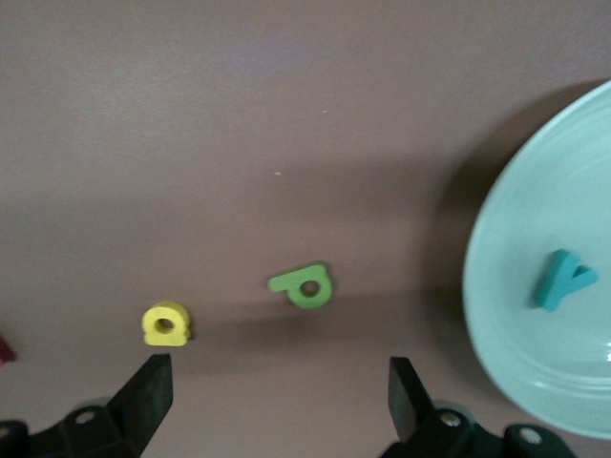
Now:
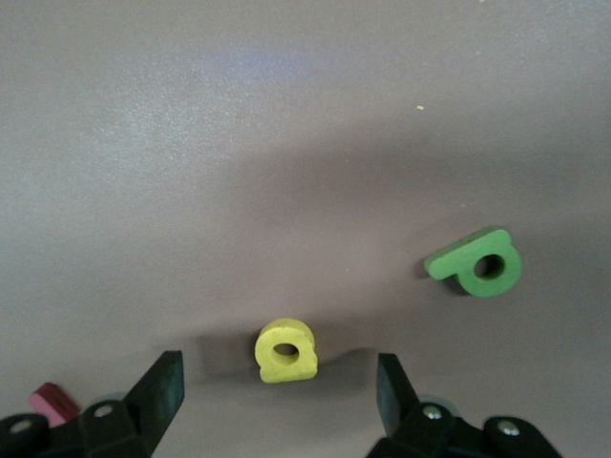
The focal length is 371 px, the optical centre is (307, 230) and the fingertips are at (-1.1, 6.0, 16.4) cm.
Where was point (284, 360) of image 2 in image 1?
[162, 330]
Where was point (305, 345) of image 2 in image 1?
[178, 322]
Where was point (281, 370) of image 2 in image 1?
[159, 337]
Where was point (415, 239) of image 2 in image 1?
[265, 261]
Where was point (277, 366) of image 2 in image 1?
[157, 334]
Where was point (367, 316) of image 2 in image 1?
[227, 308]
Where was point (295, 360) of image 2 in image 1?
[170, 331]
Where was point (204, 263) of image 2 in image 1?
[118, 252]
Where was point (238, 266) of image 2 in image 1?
[141, 259]
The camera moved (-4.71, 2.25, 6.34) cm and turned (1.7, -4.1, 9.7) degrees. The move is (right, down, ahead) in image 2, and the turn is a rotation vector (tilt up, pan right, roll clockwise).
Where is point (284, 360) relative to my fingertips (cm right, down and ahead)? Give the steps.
Same point in image 1: (162, 330)
Lens distortion: small
Corrected for the turn = (162, 330) rotated by (-1.7, 4.1, -9.7) degrees = (210, 360)
Shift in x = 210 − 284 = -74 px
Pixels from centre = 210 − 307 = -97 px
Depth = (focal length × move right − pixels from centre × move ahead) ÷ shift = (371 × (-4.71) − (-97) × 6.34) ÷ (-74) = (-1747.41 − (-614.98)) ÷ (-74) = -1132.43 ÷ (-74) = 15.3 cm
Right of the camera = (x − centre x) × depth ÷ focal length = (284 − 307) × 15.3 ÷ 371 = -0.9 cm
Down from the camera = (y − centre y) × depth ÷ focal length = (360 − 230) × 15.3 ÷ 371 = 5.4 cm
Offset = (right, down, depth) − fingertips = (-0.9, 5.4, 15.3) − (-1.1, 6.0, 16.4) = (0.2, -0.6, -1.1) cm
Would the fingertips close on that exact spot? yes
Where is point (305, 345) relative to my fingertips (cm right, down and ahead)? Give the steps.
Same point in image 1: (178, 322)
Lens distortion: small
Corrected for the turn = (178, 322) rotated by (-1.7, 4.1, -9.7) degrees = (224, 350)
Shift in x = 224 − 305 = -81 px
Pixels from centre = 224 − 307 = -83 px
Depth = (focal length × move right − pixels from centre × move ahead) ÷ shift = (371 × (-4.71) − (-83) × 6.34) ÷ (-81) = (-1747.41 − (-526.22)) ÷ (-81) = -1221.19 ÷ (-81) = 15.1 cm
Right of the camera = (x − centre x) × depth ÷ focal length = (305 − 307) × 15.1 ÷ 371 = -0.1 cm
Down from the camera = (y − centre y) × depth ÷ focal length = (345 − 230) × 15.1 ÷ 371 = 4.7 cm
Offset = (right, down, depth) − fingertips = (-0.1, 4.7, 15.1) − (-1.1, 6.0, 16.4) = (1.0, -1.3, -1.3) cm
Would the fingertips close on that exact spot? maybe
